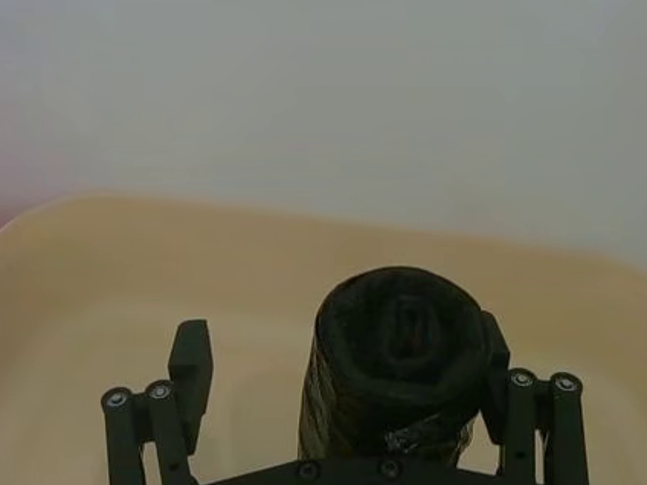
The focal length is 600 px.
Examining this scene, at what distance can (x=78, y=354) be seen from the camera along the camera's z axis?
0.328 m

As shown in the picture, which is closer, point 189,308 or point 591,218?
point 591,218

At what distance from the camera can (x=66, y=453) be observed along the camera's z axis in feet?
0.929

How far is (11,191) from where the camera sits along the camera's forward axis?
1.120 feet

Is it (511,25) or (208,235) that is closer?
(511,25)

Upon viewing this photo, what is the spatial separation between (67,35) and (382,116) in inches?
6.11

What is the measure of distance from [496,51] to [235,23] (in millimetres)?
116

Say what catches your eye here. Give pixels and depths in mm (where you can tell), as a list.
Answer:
- cream tub (51, 342): 327 mm
- bag (400, 327)

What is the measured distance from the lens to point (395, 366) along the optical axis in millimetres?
152

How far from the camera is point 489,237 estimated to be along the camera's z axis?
0.316 metres

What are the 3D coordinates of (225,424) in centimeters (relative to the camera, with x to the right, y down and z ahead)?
(-5.0, 9.2, 30.8)

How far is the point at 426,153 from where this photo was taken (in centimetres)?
29.2

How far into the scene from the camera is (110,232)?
0.336m

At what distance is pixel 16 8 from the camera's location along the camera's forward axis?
27.3 centimetres

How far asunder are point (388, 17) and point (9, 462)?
0.860 feet

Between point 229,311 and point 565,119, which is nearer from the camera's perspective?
point 565,119

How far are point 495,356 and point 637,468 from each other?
7.55 inches

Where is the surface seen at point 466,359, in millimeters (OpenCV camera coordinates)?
(36, 30, 155)
